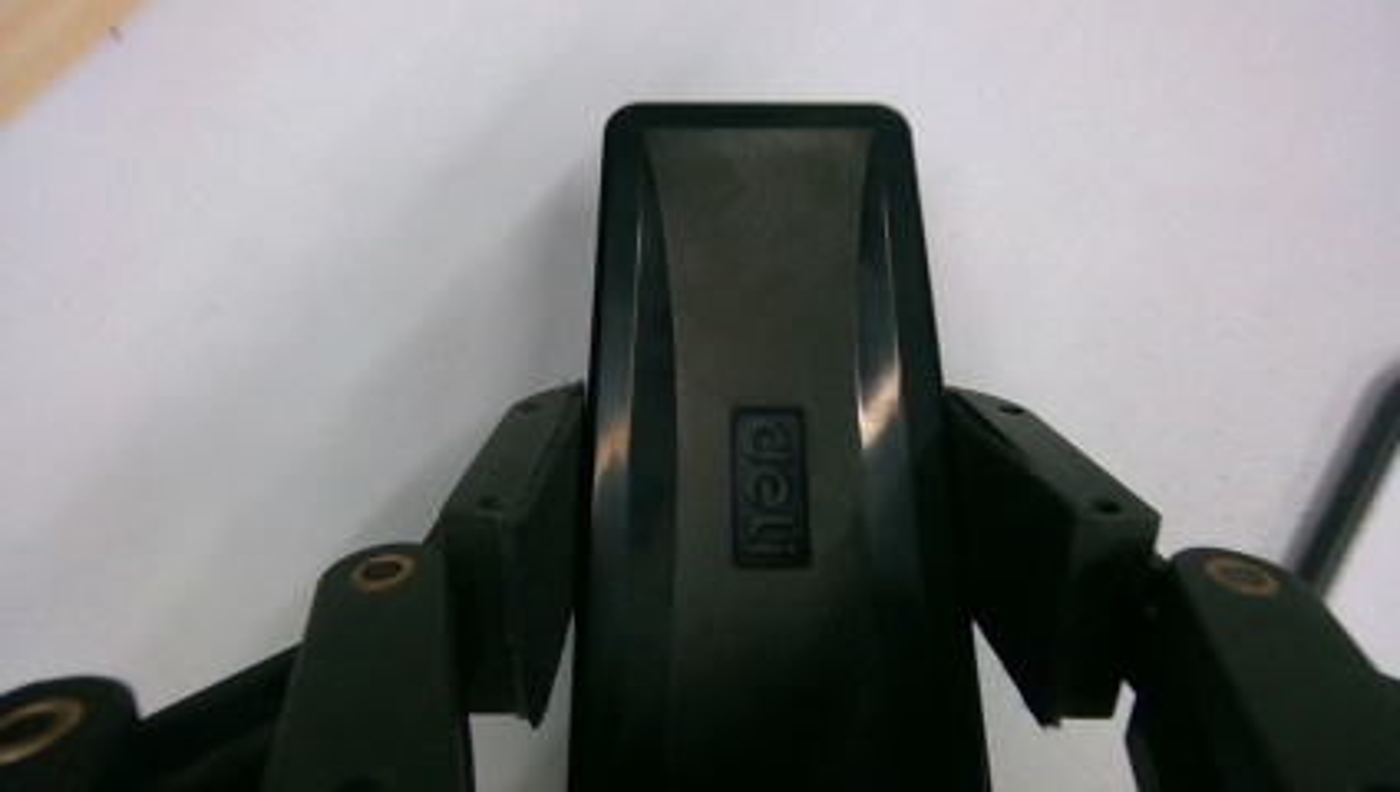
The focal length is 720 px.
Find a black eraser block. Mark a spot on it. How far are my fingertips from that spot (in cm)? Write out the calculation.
Where the fingertips would meet: at (765, 437), depth ≈ 11.2 cm
Black eraser block: at (761, 460), depth ≈ 8.3 cm
Ahead = object depth - fingertip depth = 8.3 - 11.2 = -2.9 cm
Right of the fingertips ≈ -0.3 cm
Down from the fingertips ≈ 0.1 cm
Straight-line distance = √(ahead² + right² + down²) = √((-2.9)² + (-0.3)² + 0.1²) = 2.9 cm
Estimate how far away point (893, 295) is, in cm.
8.8
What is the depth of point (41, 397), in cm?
13.1
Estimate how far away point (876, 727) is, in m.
0.076
